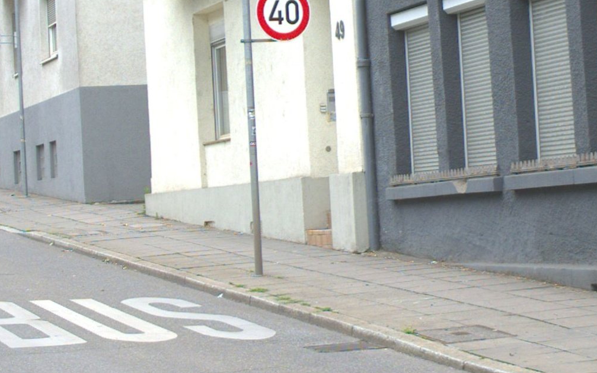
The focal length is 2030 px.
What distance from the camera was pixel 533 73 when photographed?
733 inches

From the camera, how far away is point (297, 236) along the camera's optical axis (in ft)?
82.1

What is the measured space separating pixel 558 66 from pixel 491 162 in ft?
6.29

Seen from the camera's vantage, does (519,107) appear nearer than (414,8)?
Yes

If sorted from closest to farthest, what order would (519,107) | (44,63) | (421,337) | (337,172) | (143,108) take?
(421,337), (519,107), (337,172), (143,108), (44,63)

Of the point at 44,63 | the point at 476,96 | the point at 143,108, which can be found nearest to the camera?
the point at 476,96

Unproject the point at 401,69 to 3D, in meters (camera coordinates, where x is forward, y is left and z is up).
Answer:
(21.93, -1.11, 1.25)

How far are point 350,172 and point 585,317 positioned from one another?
29.2ft

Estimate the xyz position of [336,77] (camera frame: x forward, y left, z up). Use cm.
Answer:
(2427, -45, 129)

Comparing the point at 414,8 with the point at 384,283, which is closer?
the point at 384,283

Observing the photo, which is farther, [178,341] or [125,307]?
[125,307]

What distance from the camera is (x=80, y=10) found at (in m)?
38.0

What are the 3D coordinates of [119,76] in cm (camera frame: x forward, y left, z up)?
(3682, 325, 200)

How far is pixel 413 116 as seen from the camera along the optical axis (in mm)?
21738

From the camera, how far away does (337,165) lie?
24253 mm

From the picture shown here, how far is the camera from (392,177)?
73.2 feet

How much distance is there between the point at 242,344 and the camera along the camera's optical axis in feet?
51.2

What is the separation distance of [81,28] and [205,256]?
49.0ft

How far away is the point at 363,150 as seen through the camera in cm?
2296

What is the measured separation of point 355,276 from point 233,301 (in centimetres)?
129

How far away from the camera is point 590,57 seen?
57.3 ft

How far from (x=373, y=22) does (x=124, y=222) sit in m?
10.1

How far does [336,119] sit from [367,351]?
30.5 ft
